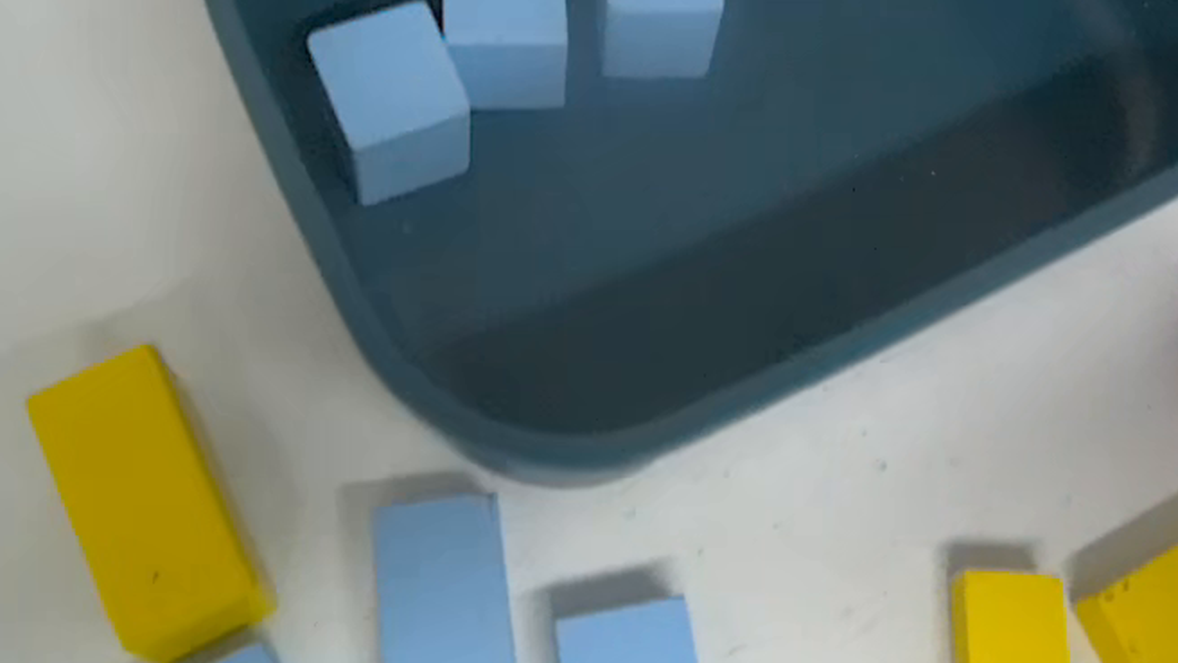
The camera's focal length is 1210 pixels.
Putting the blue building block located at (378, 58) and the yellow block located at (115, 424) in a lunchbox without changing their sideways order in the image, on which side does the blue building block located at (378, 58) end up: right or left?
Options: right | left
right
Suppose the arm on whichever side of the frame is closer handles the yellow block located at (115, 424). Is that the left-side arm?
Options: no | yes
yes
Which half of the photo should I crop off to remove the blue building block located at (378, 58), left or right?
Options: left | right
left
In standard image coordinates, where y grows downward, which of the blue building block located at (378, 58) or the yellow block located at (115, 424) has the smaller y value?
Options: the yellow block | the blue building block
the blue building block
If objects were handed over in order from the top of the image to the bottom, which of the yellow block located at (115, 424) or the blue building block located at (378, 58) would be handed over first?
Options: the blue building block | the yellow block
the blue building block
